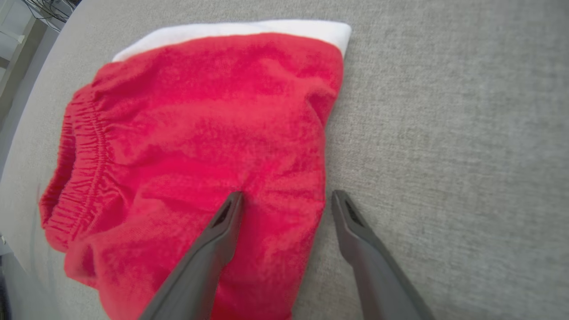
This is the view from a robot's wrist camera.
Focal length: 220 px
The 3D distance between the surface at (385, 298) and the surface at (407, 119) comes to 2.8 inches.
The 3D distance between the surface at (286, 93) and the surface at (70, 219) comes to 5.7 inches.
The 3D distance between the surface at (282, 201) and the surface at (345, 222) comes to 1.1 inches.
